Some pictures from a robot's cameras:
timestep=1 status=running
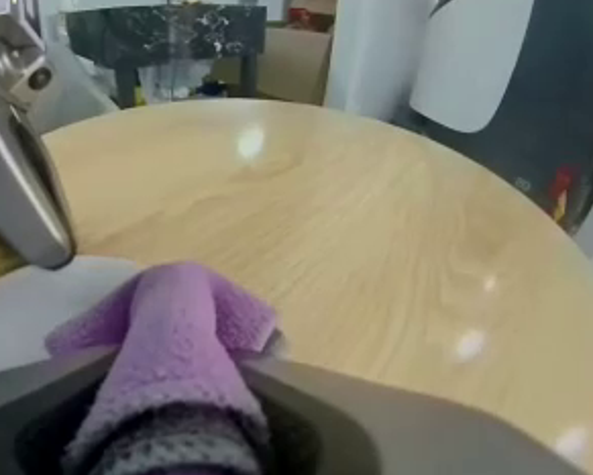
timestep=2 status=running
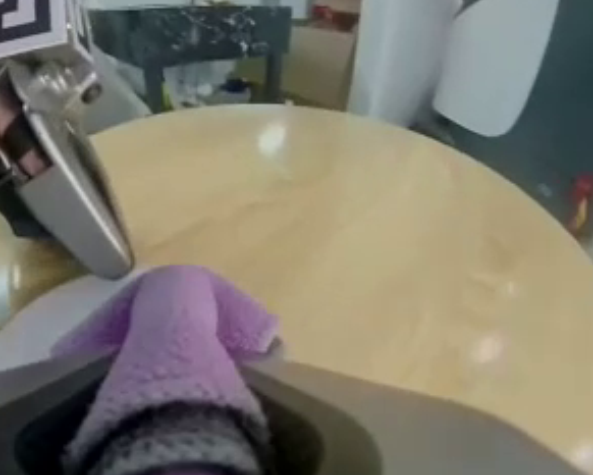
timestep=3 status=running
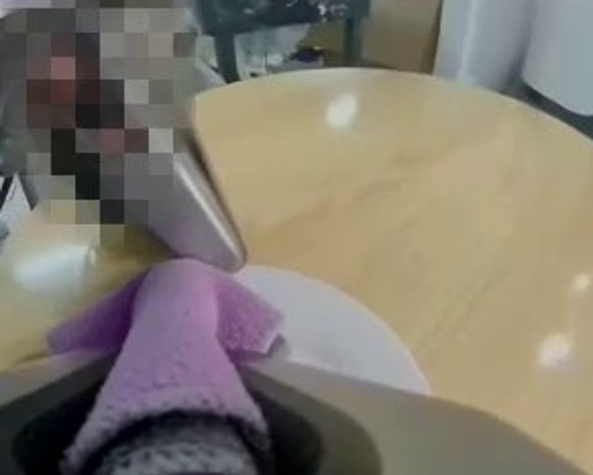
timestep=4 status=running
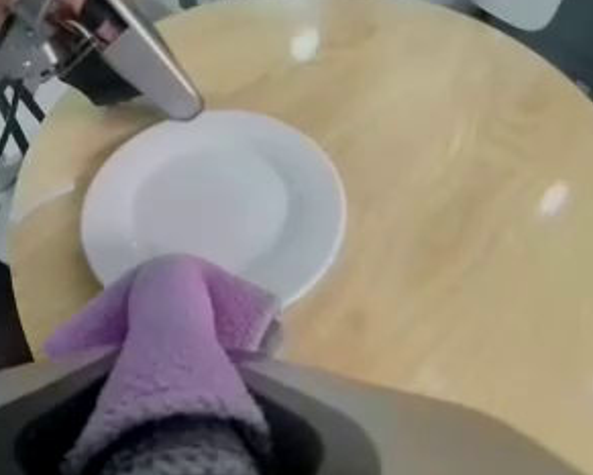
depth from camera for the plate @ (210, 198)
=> approximately 18 centimeters
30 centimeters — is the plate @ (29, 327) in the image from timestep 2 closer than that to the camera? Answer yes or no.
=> yes
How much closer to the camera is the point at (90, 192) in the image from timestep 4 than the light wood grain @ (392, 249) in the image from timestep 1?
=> 7 centimeters
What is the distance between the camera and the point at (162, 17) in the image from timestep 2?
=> approximately 54 centimeters
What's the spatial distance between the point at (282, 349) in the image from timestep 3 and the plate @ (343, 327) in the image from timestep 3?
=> approximately 3 centimeters
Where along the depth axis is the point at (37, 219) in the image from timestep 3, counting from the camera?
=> approximately 17 centimeters
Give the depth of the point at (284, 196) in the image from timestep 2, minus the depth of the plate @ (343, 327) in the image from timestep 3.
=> 13 centimeters
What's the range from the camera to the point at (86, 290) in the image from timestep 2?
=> approximately 16 centimeters
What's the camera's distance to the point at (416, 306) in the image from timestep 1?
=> approximately 19 centimeters
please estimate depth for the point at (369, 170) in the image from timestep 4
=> approximately 21 centimeters
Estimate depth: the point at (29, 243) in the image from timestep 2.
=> approximately 17 centimeters
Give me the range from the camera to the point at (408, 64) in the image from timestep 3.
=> approximately 95 centimeters
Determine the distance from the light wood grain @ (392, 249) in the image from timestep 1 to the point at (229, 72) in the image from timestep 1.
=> approximately 122 centimeters
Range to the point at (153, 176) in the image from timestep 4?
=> approximately 18 centimeters
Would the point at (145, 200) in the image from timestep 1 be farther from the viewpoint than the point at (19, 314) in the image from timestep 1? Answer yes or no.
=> yes
